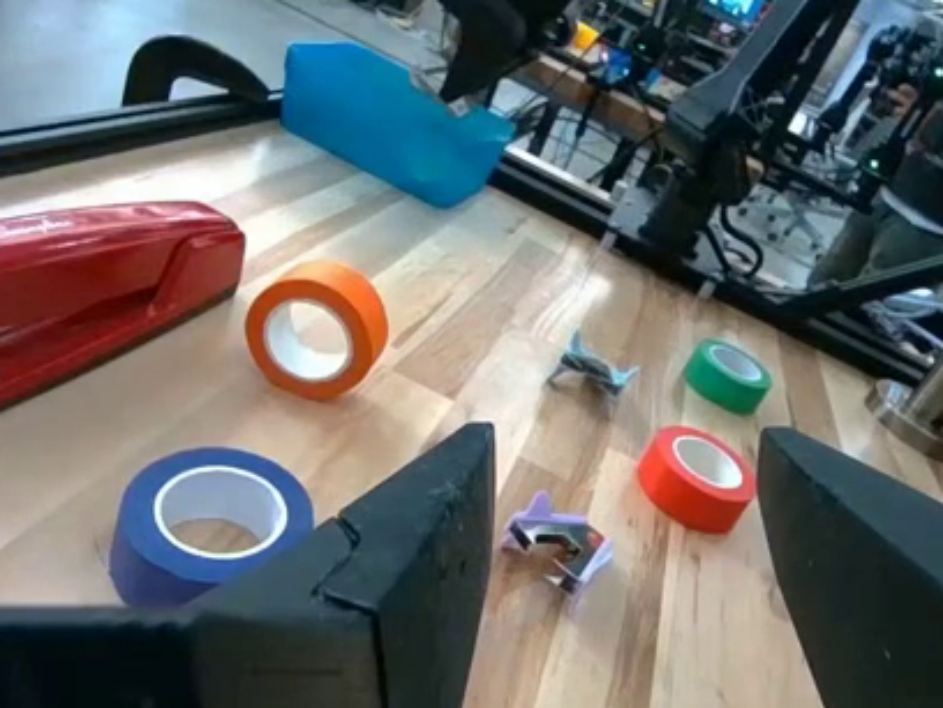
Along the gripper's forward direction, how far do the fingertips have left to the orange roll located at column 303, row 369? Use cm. 23.9 cm
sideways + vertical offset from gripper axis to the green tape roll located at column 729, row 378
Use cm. 10.9 cm right, 15.4 cm down
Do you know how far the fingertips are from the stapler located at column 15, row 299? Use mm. 266 mm
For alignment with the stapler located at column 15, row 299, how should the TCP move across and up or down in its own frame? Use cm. 21.0 cm left, 2.2 cm down
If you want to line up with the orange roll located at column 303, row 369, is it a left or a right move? left
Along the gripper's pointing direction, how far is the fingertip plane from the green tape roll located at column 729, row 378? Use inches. 16.0 in
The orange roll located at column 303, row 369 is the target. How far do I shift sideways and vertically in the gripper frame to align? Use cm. 13.6 cm left, 8.0 cm down
